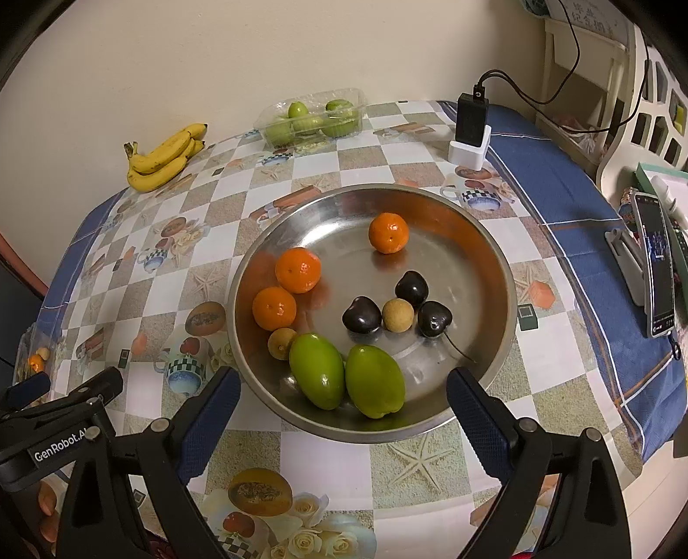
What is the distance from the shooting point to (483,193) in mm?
283

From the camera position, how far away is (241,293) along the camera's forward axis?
0.722ft

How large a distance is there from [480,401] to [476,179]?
309 millimetres

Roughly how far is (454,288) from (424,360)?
2.77 inches

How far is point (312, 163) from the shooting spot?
0.366 meters

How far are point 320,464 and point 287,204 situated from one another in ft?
0.930

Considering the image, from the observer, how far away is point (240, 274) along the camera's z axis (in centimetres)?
22.7

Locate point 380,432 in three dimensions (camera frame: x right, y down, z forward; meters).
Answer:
(0.022, 0.091, 0.140)

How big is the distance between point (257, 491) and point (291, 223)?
243 millimetres

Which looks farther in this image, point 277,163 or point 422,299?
point 277,163

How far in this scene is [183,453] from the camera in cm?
5.5

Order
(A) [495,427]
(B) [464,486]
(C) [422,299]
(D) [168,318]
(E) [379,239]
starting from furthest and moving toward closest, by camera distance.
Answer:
(D) [168,318] > (E) [379,239] > (C) [422,299] > (B) [464,486] > (A) [495,427]

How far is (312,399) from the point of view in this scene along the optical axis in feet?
0.548

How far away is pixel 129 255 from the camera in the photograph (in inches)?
13.51

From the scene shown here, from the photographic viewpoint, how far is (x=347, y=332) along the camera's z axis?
8.52 inches

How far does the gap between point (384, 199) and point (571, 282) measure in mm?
218

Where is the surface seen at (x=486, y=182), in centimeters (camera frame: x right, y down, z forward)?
(18.3, -12.8, 29.5)

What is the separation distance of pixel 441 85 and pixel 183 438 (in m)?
0.654

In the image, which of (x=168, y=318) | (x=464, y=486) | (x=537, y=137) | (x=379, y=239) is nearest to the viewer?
(x=464, y=486)

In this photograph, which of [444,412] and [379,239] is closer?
[444,412]

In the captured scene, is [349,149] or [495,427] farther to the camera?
[349,149]

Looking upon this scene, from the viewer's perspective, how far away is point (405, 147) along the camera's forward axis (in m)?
0.359

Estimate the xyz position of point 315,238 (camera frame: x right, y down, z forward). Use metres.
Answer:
(-0.029, -0.043, 0.272)
